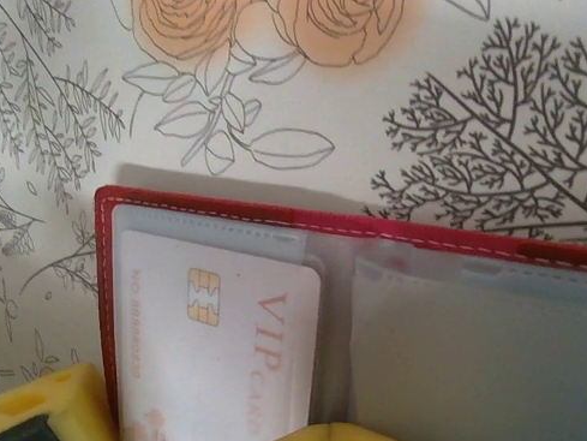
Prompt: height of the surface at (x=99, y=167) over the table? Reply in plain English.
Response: It's 0.0 cm up.

